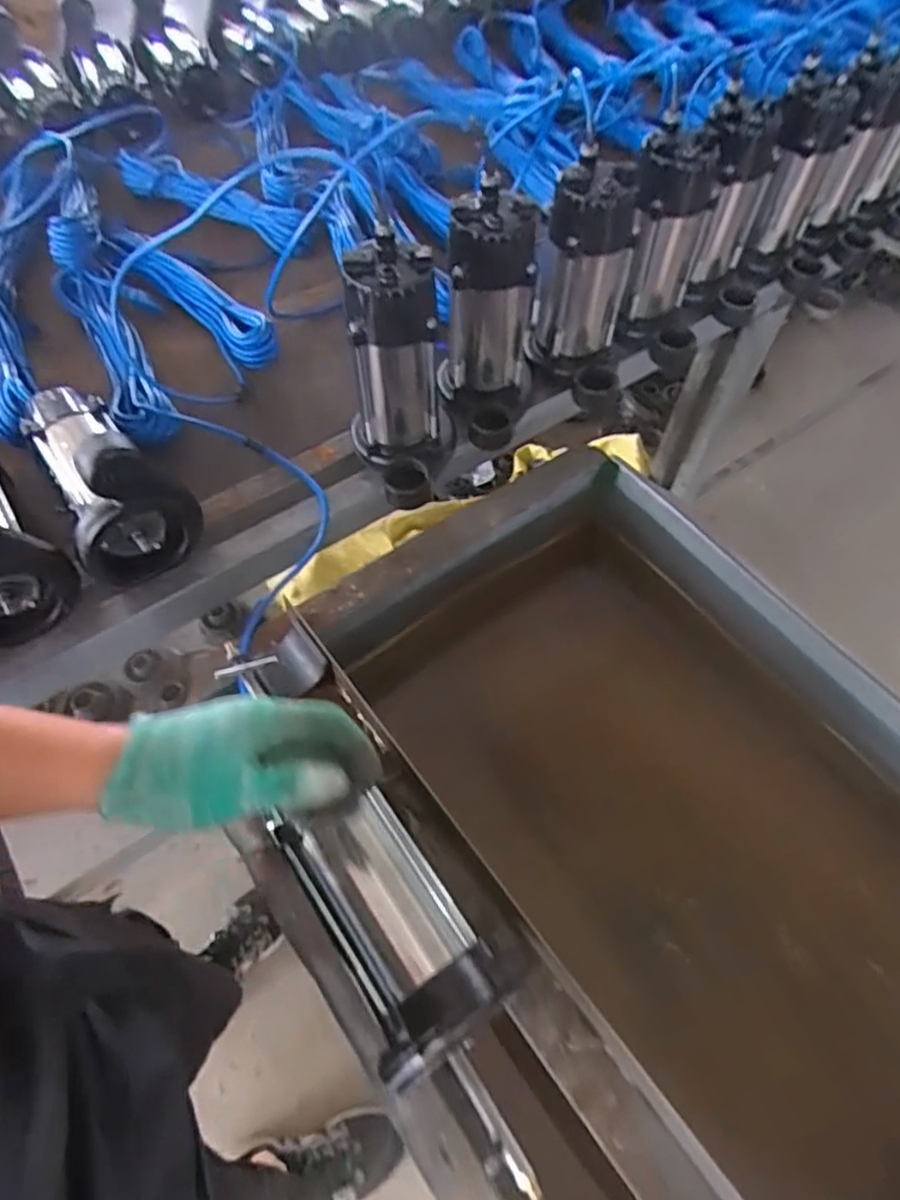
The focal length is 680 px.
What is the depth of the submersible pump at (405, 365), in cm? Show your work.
Edges: (378, 222), (416, 506)
Actual span ~ 29.8 cm
Span in the image = sqrt((416 - 378)**2 + (506 - 222)**2) = 287 px
Depth = focal length * actual span / span in the image = 680 * 29.8 / 287 = 70.6 cm
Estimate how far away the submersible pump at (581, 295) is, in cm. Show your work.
Edges: (595, 141), (573, 394)
Actual span ~ 29.4 cm
Span in the image = sqrt((595 - 573)**2 + (394 - 141)**2) = 254 px
Depth = focal length * actual span / span in the image = 680 * 29.4 / 254 = 78.7 cm
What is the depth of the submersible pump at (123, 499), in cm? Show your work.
Edges: (61, 386), (145, 582)
Actual span ~ 22.0 cm
Span in the image = sqrt((145 - 61)**2 + (582 - 386)**2) = 213 px
Depth = focal length * actual span / span in the image = 680 * 22.0 / 213 = 70.2 cm
